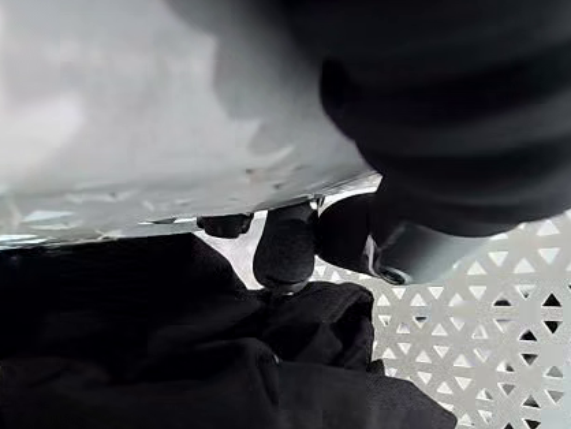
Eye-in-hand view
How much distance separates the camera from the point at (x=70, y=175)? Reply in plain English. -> It's about 6.4 centimetres away.
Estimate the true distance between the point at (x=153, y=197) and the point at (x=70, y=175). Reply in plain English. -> My estimate is 2.6 centimetres.
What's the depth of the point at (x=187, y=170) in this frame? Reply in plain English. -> Depth: 7.9 centimetres.
